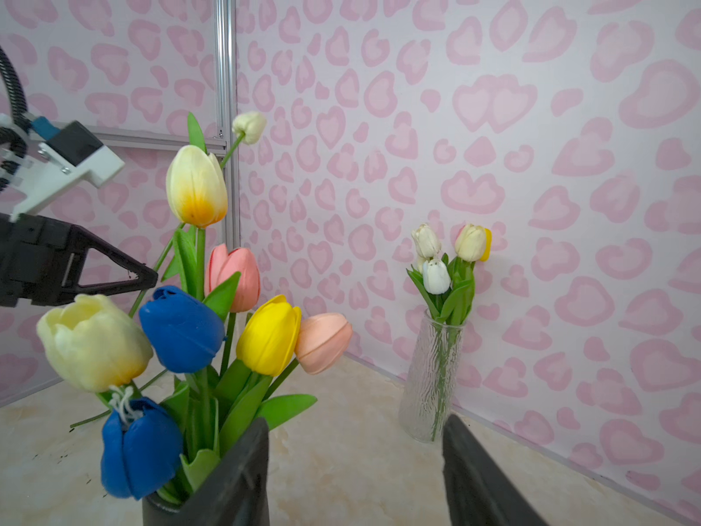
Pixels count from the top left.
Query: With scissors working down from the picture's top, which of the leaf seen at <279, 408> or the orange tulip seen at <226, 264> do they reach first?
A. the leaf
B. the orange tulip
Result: B.
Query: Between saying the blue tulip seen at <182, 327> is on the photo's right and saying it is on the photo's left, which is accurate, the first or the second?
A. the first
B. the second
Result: B.
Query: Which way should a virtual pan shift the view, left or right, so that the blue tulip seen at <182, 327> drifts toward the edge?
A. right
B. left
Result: A.
